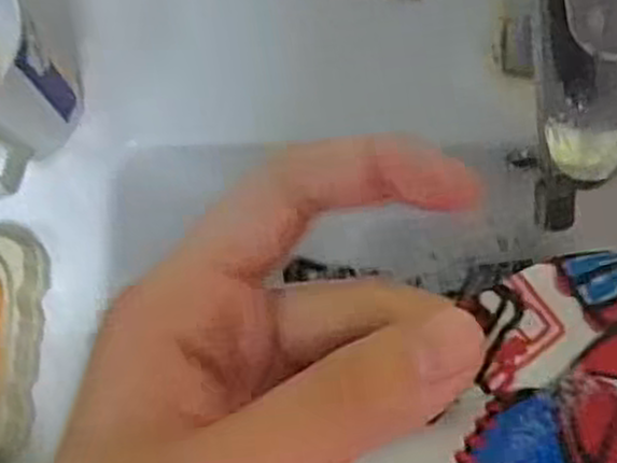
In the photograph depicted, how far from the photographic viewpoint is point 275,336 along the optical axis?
184mm

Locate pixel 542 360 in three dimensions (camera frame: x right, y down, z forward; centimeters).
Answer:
(4.2, 2.3, 14.6)

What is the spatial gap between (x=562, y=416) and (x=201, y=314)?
0.08 m

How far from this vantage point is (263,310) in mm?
184

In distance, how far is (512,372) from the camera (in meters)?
0.15

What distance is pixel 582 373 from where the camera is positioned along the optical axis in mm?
141

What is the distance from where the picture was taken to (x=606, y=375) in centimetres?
14.0

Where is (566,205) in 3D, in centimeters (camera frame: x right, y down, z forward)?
(14.1, -1.5, 44.3)

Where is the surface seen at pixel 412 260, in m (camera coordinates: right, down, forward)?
(0.083, 0.023, 0.657)

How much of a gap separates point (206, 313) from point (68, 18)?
457 millimetres

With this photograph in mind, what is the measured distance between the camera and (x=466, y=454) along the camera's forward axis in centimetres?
14.8

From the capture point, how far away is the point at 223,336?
0.18 m

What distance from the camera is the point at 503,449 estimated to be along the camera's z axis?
0.14 metres

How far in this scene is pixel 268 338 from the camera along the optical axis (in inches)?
7.22
